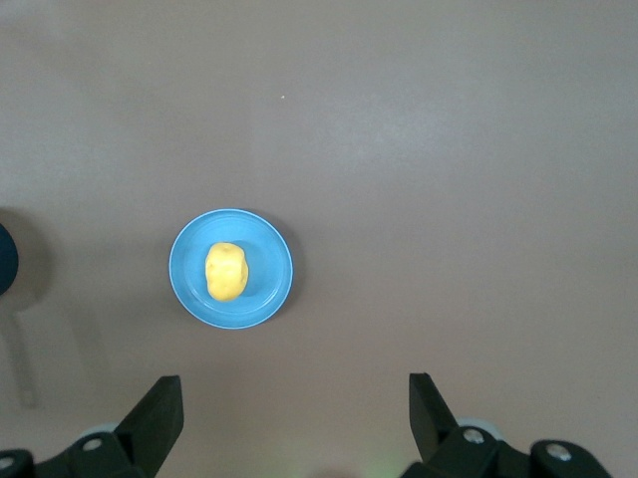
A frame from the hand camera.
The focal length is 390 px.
Q1. Depth estimate for point column 469, row 25, please. (in m)
A1. I'd say 0.574 m.

Q2. How far off is point column 486, row 407 from whoever took this picture in m?
A2. Roughly 0.683 m.

Q3. Tell me how far it is between point column 196, row 91 and point column 469, row 25. (in m)
A3. That's roughly 0.425 m.

